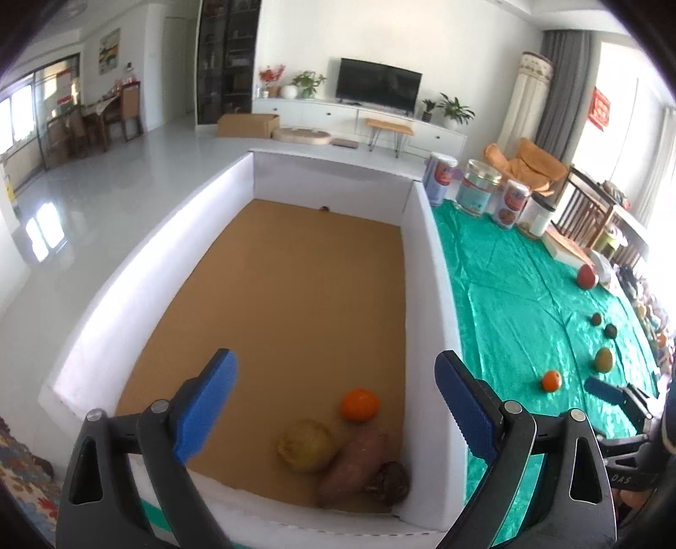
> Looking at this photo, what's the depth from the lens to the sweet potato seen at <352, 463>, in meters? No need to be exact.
0.16 m, roughly.
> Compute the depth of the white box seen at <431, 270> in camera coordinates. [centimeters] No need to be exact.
Maybe 25 cm.
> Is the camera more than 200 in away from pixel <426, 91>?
No
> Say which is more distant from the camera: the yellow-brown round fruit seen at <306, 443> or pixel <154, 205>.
It's pixel <154, 205>.
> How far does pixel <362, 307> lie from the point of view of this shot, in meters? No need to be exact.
Around 0.32 m.
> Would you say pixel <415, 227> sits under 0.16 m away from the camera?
No
